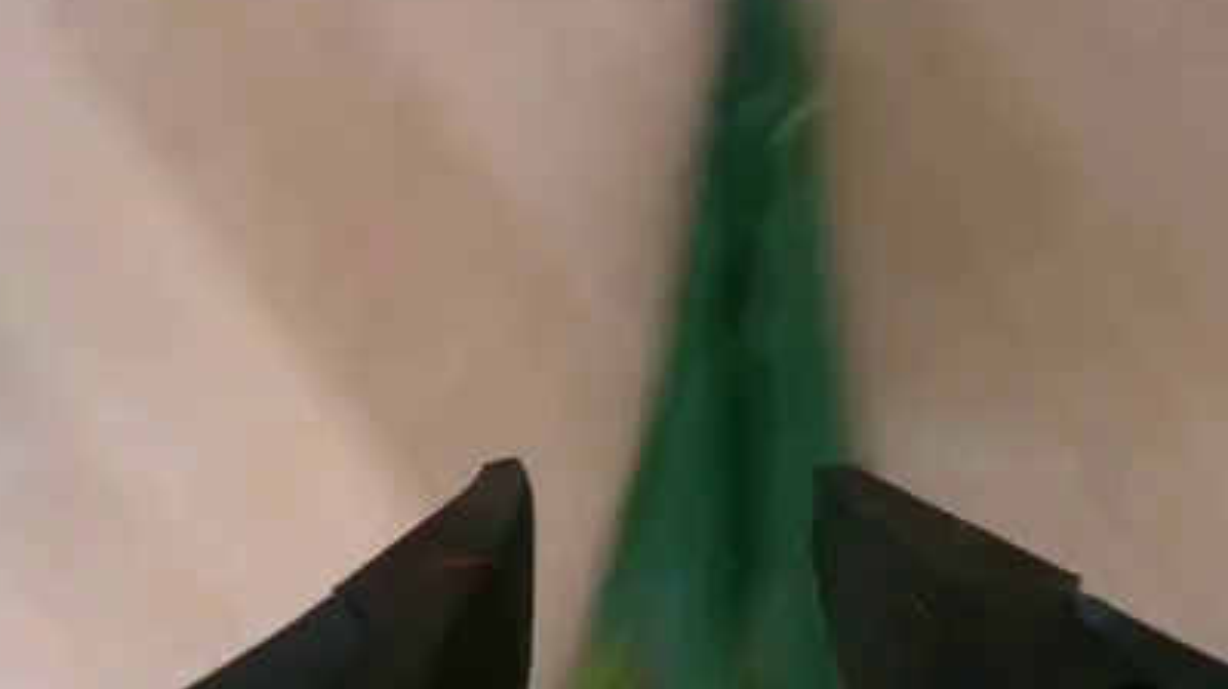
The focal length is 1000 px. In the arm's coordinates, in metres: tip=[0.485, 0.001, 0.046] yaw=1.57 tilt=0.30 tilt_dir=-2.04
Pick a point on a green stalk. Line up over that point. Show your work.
Green stalk: pixel (730, 398)
Spot straight below the gripper: (739, 421)
Error right in the image ≈ -0.001 m
Error up in the image ≈ 0.003 m
Image right, in the arm's axes = (cos(yaw), sin(yaw)) = (cos(1.57), sin(1.57)) = (0.001, 1.000)
Image up, in the arm's axes = (-sin(yaw), cos(yaw)) = (-1.000, 0.001)
Move = error right * image right + error up * image up = -0.001 * (0.001, 1.000) + 0.003 * (-1.000, 0.001) = (-0.003, -0.001) m
New position = tip + move = (0.485, 0.001) + (-0.003, -0.001) = (0.482, 0.000) m
Distance to move = sqrt((-0.003)^2 + (-0.001)^2) = 0.003 m
Already lined up (within 0.02 m)? 0.003 < 0.02, so yes
